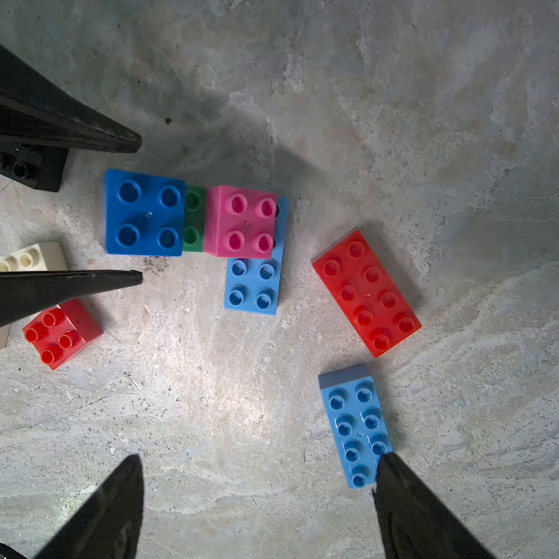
Horizontal move in the image needed to bring the light blue brick at x=349, y=392 to the pink brick at x=241, y=210: left.
The vertical direction in the picture that takes the light blue brick at x=349, y=392 to the pink brick at x=241, y=210 is up.
